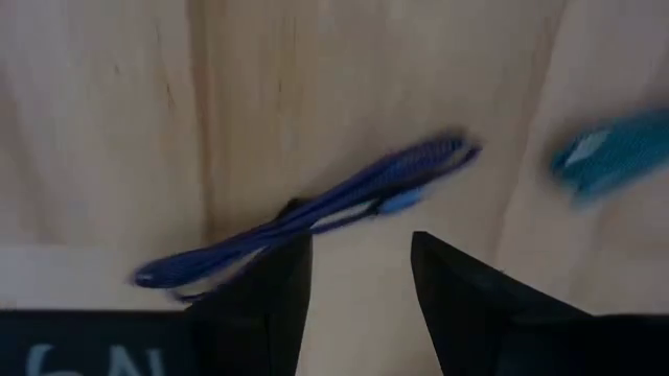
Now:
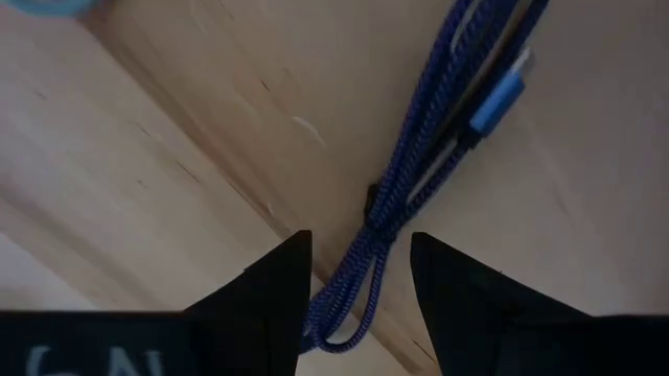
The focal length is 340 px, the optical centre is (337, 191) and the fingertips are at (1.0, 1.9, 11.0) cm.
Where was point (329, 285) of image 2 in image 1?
[211, 249]
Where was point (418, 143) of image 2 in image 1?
[352, 194]
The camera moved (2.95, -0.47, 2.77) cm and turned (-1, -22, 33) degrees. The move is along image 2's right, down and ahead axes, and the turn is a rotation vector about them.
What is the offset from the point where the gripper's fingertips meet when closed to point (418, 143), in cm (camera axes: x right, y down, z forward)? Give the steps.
In image 1: (352, 194)
Lens distortion: small
Without the rotation = (352, 194) rotated by (1, 22, -33) degrees = (482, 140)
Disparity in x = 482 - 418 = 64 px
Pixels from centre = 482 - 337 = 145 px
Depth = (focal length * move right - pixels from centre * move ahead) / disparity = (340 * 2.95 - 145 * 2.77) / 64 = (1003 - 401.65) / 64 = 601.35 / 64 = 9.4 cm
Right of the camera = (x - centre x) * depth / focal length = (418 - 337) * 9.4 / 340 = 2.2 cm
Down from the camera = (y - centre y) * depth / focal length = (143 - 191) * 9.4 / 340 = -1.3 cm
Offset = (right, down, depth) - fingertips = (2.2, -1.3, 9.4) - (1.0, 1.9, 11.0) = (1.2, -3.2, -1.6) cm
Would closing now pinch that exact spot? no
